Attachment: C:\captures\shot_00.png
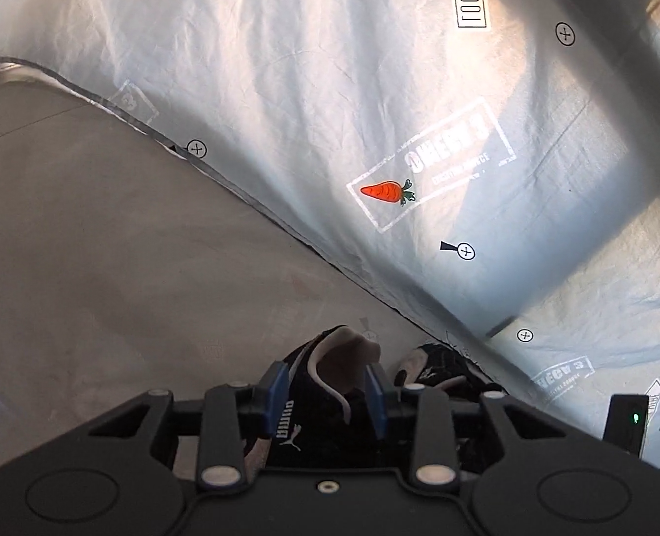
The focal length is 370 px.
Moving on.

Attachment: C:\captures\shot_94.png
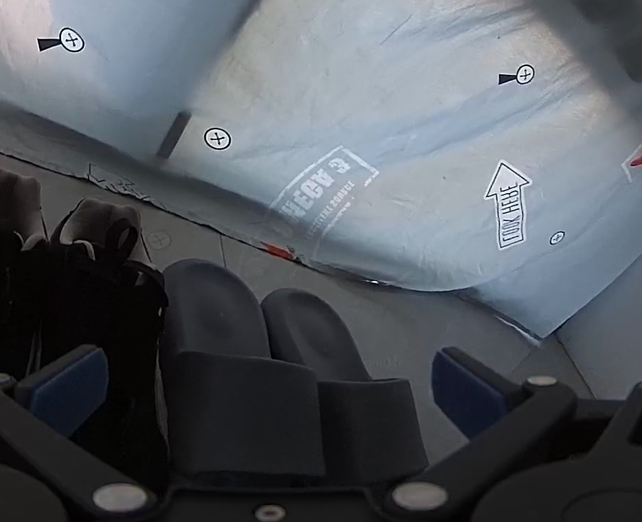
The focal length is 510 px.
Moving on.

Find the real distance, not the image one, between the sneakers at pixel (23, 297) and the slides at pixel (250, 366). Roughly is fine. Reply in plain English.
Straight-line distance, the sneakers at pixel (23, 297) to the slides at pixel (250, 366): 153 millimetres.
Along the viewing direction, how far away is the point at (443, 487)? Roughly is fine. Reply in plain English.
Measured from the camera, the point at (443, 487) is 66 millimetres away.
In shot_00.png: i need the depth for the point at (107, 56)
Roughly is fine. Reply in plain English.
Along the camera's viewing axis, the point at (107, 56) is 385 millimetres out.
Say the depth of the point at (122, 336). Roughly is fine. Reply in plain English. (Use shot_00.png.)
The point at (122, 336) appears at a camera distance of 250 millimetres.
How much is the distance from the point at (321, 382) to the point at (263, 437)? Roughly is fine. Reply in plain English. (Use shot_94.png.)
The real-world distance between the point at (321, 382) and the point at (263, 437) is approximately 91 millimetres.
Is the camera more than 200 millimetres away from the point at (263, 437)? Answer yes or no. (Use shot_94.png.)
Yes
